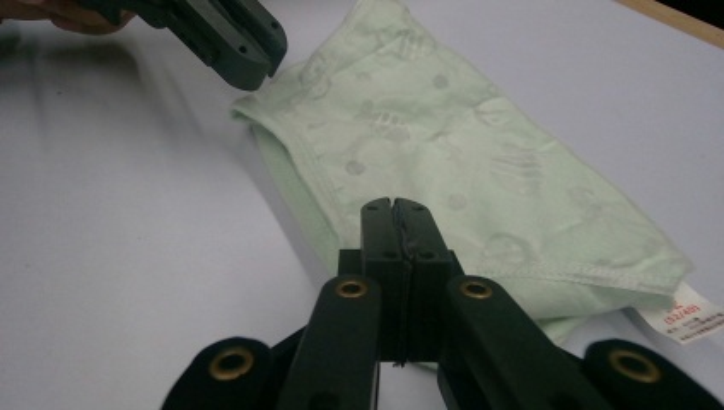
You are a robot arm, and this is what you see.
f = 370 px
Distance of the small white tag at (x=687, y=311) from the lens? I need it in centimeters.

11.3 cm.

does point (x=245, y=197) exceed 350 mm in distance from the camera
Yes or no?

No.

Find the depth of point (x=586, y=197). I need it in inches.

5.7 in.

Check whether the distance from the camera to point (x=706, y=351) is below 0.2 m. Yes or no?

Yes.

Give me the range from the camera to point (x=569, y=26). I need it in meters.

0.293 m.

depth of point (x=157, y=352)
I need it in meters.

0.126 m.

